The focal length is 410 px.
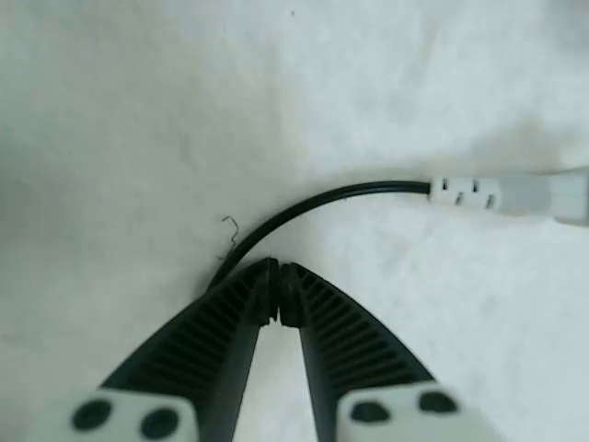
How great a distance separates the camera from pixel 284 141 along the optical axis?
11.4cm

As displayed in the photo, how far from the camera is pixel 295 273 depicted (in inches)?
4.63

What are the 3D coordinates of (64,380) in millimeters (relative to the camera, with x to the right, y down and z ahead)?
(-78, 52, 135)

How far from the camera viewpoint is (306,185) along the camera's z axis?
11.7 cm

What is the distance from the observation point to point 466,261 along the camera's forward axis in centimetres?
12.4

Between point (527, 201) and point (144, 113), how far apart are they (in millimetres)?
102

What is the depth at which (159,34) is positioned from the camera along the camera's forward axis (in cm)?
10.7

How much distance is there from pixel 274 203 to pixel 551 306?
91 mm

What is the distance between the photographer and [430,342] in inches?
5.18

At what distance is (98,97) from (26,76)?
0.019 metres

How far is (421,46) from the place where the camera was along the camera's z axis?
10.7 cm

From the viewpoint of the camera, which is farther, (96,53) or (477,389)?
(477,389)

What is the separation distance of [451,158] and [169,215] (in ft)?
0.266

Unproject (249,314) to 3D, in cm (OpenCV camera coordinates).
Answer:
(-1.4, 2.3, 10.4)

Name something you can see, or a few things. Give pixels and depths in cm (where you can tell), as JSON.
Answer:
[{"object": "white plug", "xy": [502, 195], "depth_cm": 10.5}, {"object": "black cable", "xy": [313, 205]}]

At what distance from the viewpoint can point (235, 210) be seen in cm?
11.9

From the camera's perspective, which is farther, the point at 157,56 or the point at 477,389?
the point at 477,389
